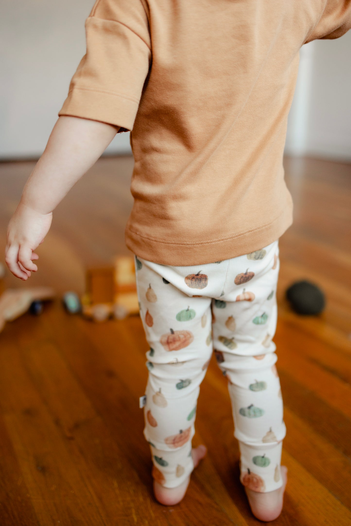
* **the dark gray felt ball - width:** 0.09 m.
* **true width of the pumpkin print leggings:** 0.19 m.
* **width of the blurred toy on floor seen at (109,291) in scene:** 0.14 m.
